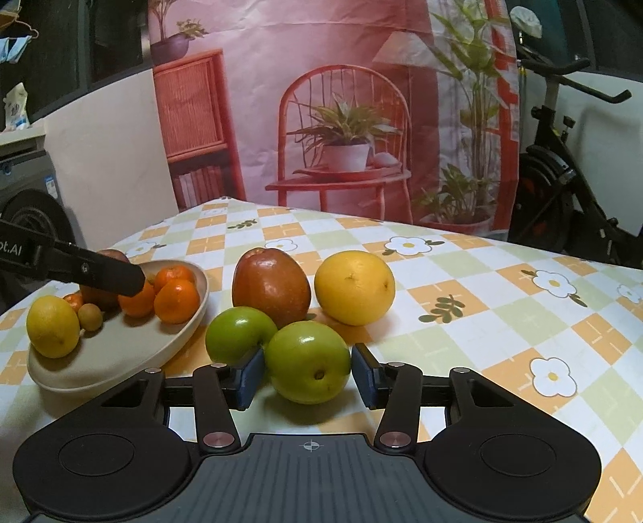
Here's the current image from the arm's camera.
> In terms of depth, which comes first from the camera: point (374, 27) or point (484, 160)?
Point (374, 27) is nearer.
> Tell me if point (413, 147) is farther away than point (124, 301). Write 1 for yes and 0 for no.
1
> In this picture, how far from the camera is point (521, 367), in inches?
That's 6.3 in.
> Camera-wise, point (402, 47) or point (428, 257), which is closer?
Closer: point (428, 257)
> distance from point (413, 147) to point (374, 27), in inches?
Close to 16.2 in.
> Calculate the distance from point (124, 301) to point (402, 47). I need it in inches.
About 37.8 in, straight-line.
